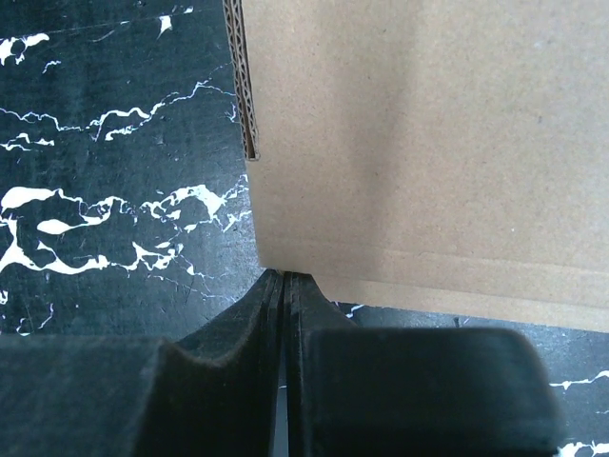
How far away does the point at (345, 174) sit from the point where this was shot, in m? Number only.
0.129
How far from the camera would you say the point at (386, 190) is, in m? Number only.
0.129
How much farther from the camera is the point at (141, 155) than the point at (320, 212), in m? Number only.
0.026
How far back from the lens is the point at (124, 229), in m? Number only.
0.161
